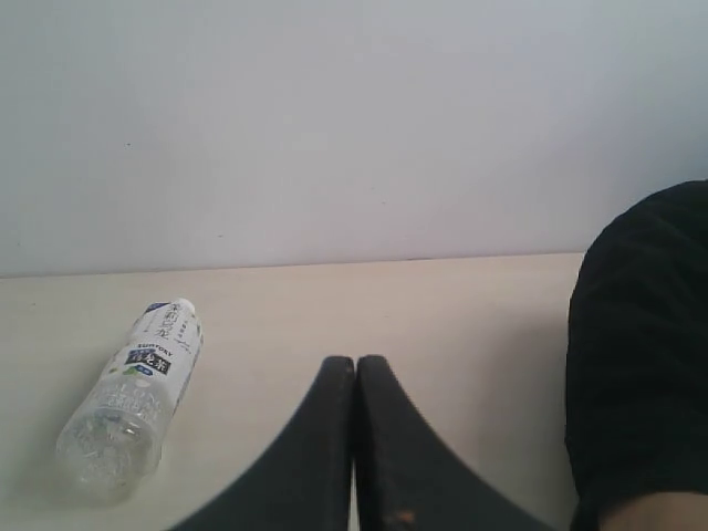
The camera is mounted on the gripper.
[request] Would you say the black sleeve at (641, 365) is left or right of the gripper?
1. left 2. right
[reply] 2
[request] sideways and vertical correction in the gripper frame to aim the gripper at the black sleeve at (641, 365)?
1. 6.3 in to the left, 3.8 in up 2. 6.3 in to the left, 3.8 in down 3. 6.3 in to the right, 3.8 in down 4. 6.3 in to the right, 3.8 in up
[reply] 3
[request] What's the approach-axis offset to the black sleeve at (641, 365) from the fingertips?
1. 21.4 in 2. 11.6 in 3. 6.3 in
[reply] 3
